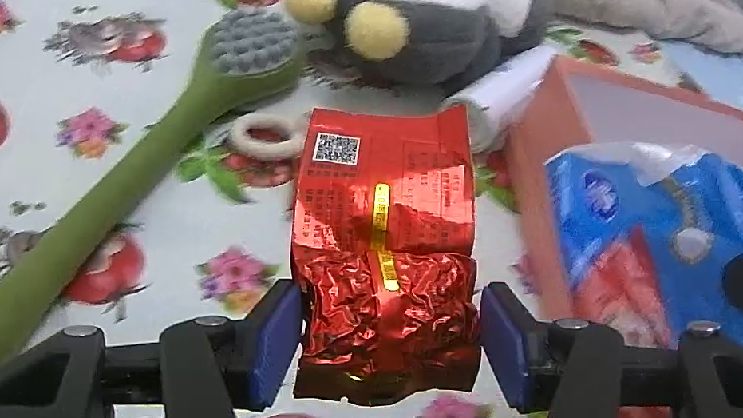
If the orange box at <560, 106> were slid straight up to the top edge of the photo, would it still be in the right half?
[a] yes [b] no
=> [a] yes
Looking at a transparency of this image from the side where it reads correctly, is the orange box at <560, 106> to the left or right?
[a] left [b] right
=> [b] right
